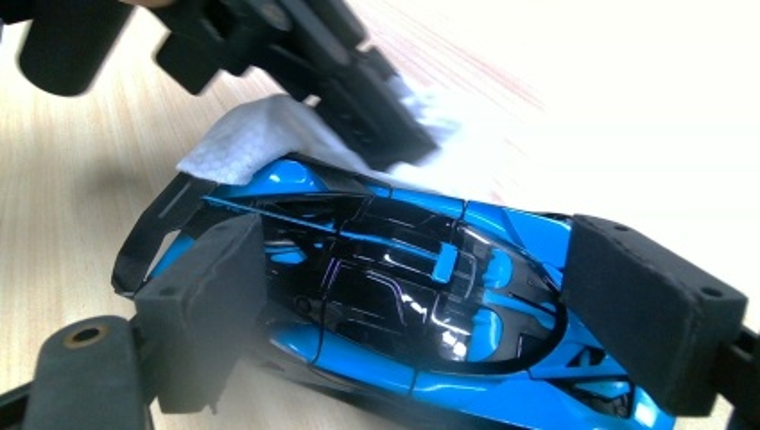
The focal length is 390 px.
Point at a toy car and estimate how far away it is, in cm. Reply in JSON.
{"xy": [414, 314], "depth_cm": 9.9}
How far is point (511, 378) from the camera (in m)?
0.092
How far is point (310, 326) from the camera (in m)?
0.105
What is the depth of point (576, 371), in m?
0.091
